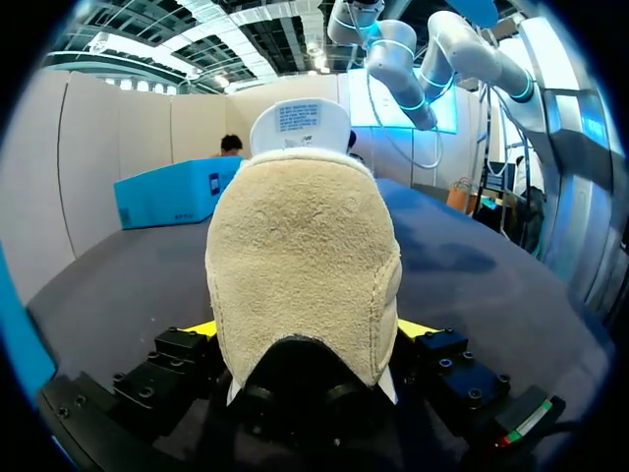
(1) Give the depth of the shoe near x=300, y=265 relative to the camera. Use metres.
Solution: 0.056 metres, roughly.
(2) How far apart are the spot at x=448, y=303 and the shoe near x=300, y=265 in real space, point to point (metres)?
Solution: Roughly 0.176 metres in a straight line.
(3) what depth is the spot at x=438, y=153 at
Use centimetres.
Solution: Roughly 171.7 centimetres from the viewpoint.
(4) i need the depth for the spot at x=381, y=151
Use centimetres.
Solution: That's 194.6 centimetres.
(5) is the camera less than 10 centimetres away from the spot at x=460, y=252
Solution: no
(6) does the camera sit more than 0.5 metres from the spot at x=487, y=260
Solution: no
